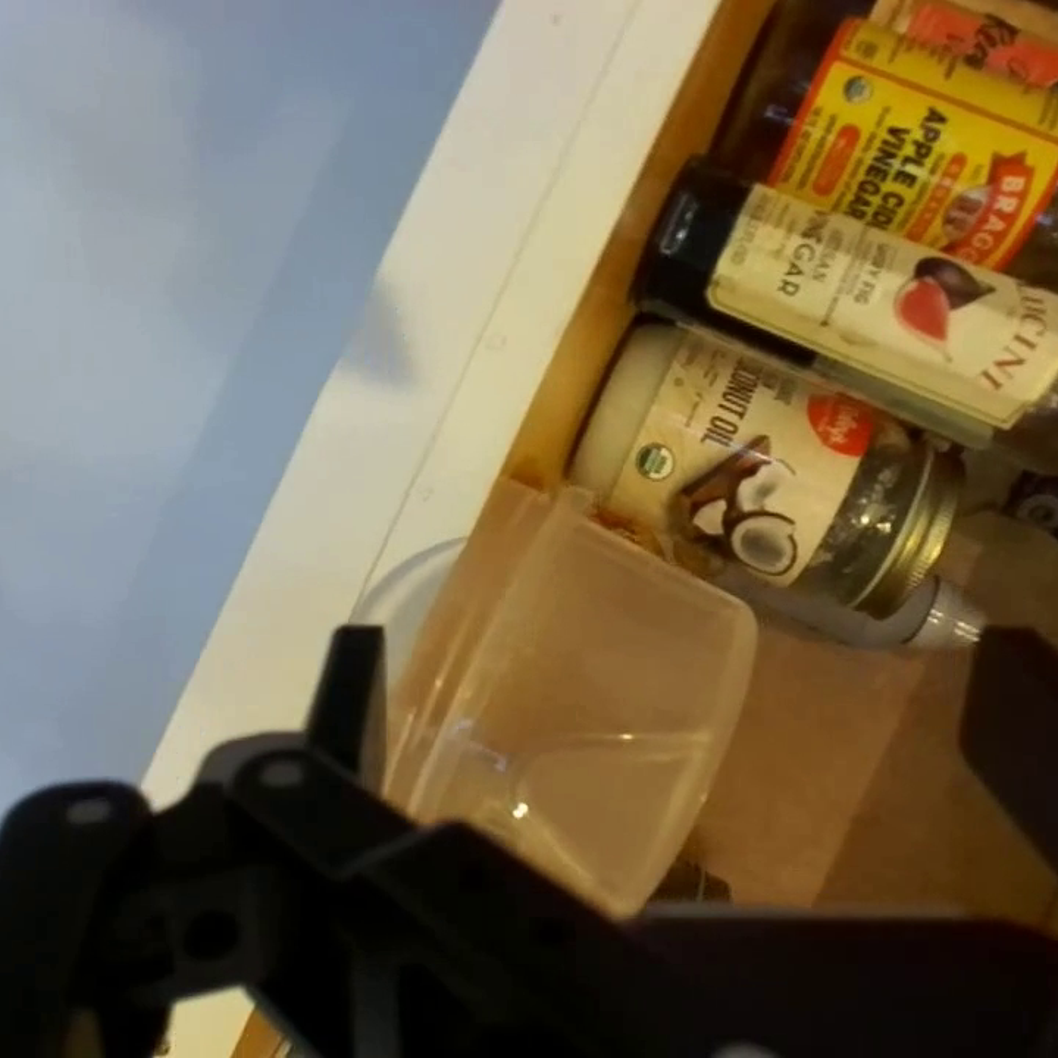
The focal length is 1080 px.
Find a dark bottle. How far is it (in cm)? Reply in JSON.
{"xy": [997, 362], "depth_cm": 32.6}
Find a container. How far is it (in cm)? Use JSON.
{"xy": [566, 703], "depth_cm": 26.2}
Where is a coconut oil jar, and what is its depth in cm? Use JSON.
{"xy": [748, 468], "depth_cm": 38.7}
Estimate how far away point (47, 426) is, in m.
0.583
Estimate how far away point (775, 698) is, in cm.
51.6
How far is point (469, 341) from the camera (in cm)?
26.3
